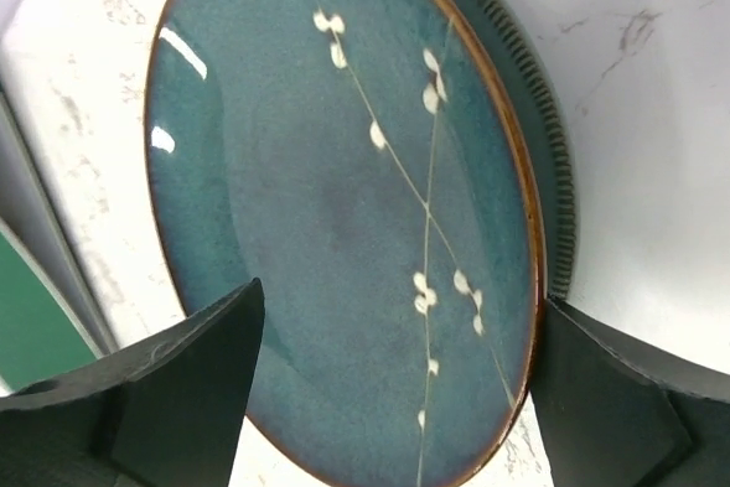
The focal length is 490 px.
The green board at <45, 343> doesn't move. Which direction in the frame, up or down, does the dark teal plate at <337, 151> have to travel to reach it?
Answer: down
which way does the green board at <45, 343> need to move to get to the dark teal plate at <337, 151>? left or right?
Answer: right
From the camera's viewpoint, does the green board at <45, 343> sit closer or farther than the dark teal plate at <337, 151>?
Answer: farther
